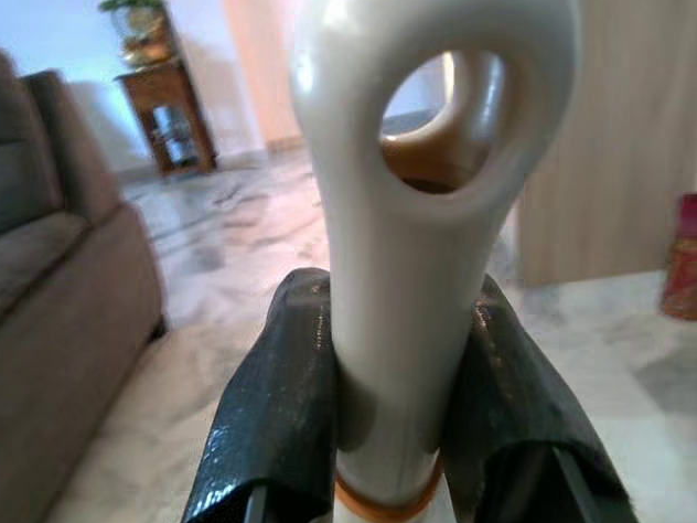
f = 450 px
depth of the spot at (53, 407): 93.3 centimetres
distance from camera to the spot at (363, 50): 6.4 centimetres
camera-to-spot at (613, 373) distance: 101.6 centimetres
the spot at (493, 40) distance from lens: 6.3 centimetres
